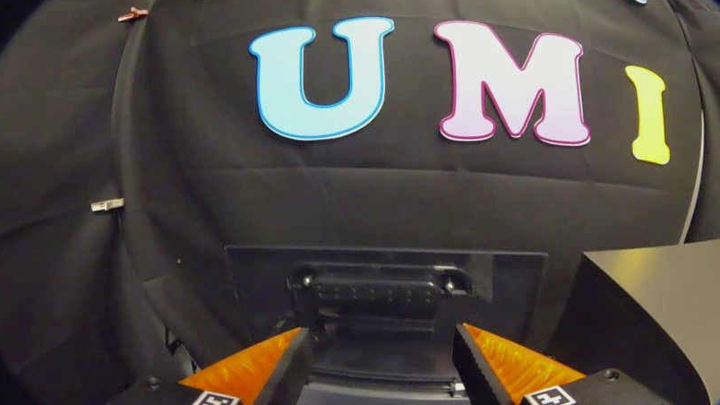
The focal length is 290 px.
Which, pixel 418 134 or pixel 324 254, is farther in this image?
pixel 418 134

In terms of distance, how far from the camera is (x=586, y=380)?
5.6cm

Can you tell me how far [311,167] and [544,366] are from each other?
593 mm

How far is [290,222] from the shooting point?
65.7 cm

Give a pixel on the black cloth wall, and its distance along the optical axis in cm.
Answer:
(206, 222), 69.8 cm

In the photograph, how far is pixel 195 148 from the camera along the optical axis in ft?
2.16

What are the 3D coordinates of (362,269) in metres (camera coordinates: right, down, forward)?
(0.002, 0.078, 0.291)

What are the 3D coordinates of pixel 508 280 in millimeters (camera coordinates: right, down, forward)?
(153, 91, 266)

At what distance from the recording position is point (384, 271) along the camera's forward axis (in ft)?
0.94

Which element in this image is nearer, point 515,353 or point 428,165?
point 515,353

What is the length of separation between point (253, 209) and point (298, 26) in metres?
0.51

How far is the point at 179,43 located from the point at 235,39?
0.23 m

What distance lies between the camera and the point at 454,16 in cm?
50.9

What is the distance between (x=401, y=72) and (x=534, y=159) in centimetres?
35.4

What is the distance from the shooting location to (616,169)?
506 millimetres

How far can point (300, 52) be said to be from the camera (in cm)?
57.6

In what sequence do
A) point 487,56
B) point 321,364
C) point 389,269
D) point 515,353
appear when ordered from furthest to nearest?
1. point 487,56
2. point 321,364
3. point 389,269
4. point 515,353

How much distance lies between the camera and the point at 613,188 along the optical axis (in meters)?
0.52
